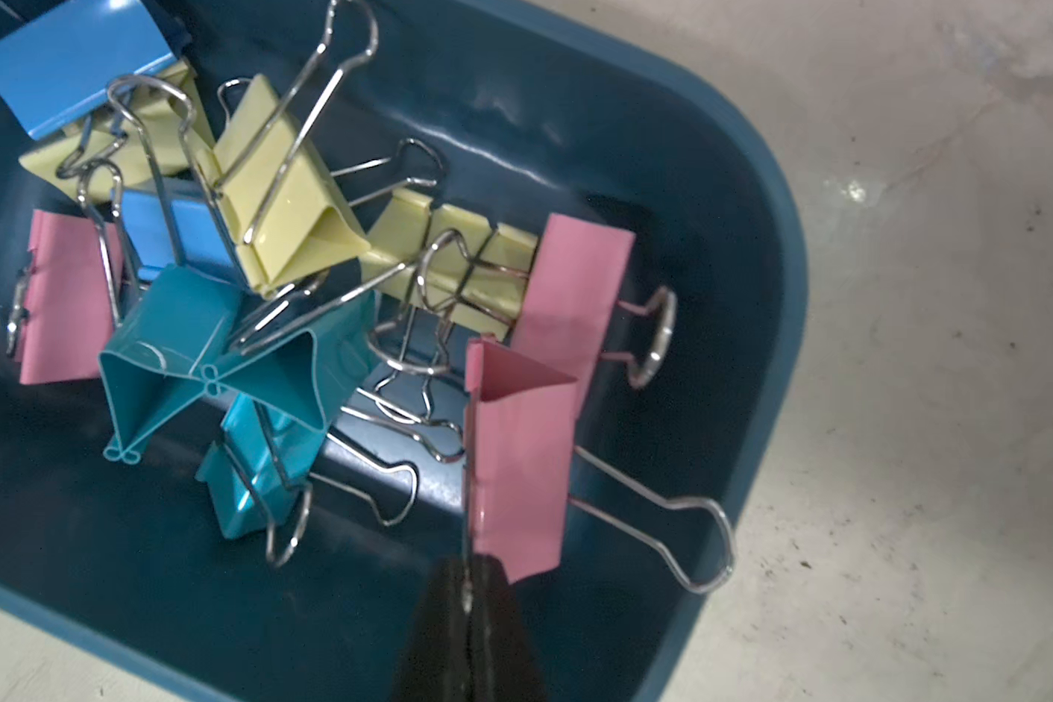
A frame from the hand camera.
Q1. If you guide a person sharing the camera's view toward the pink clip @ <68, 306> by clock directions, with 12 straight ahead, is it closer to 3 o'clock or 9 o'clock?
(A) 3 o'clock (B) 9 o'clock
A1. (B) 9 o'clock

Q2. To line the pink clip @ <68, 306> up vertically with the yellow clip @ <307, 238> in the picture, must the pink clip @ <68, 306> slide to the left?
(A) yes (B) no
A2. (B) no

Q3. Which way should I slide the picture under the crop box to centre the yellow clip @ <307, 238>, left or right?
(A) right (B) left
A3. (A) right

